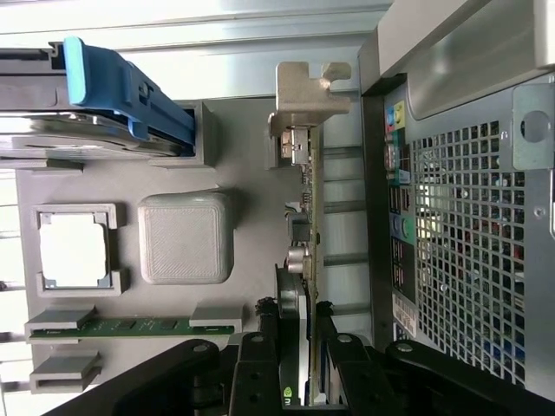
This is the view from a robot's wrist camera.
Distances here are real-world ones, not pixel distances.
Euclidean distance the point at (525, 274) to the point at (382, 324): 14.6 cm
depth of the point at (341, 217): 25.5 cm
the point at (551, 146) depth from viewpoint: 9.8 cm
viewer distance to the point at (21, 35): 23.8 cm
